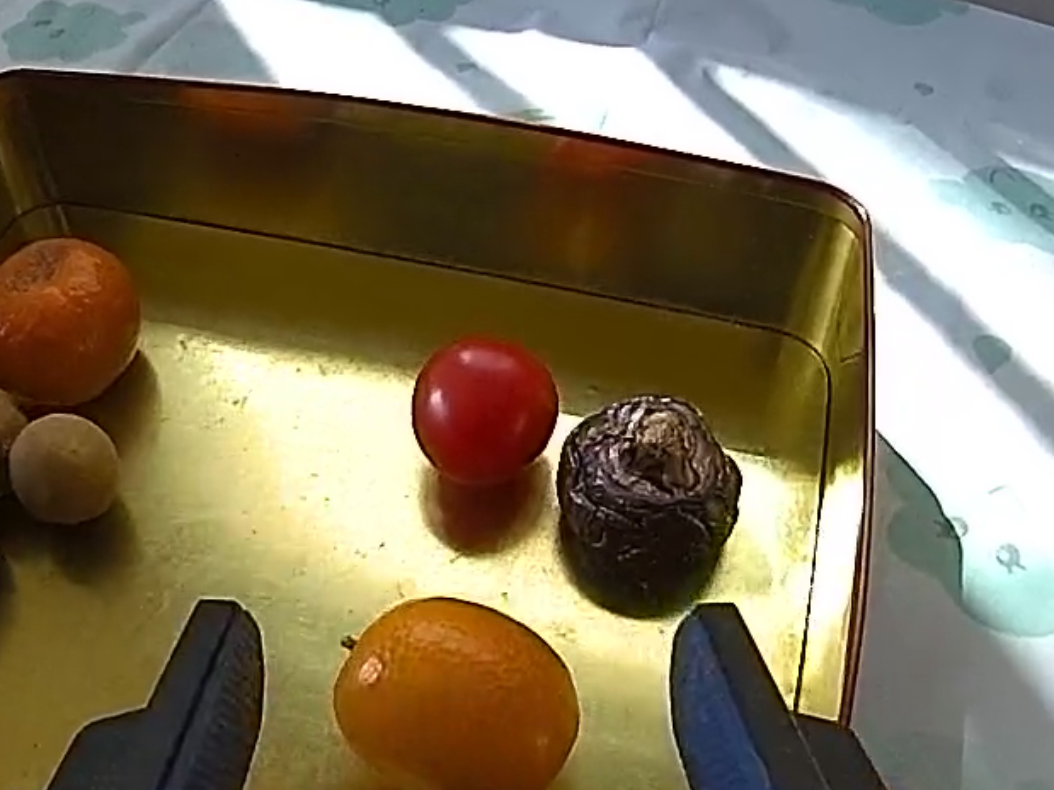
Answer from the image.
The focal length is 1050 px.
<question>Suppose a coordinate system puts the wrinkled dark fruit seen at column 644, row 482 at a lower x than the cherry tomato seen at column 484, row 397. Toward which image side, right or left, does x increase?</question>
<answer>left</answer>
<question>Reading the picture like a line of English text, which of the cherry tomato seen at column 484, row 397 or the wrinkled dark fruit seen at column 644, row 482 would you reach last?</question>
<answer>the wrinkled dark fruit</answer>
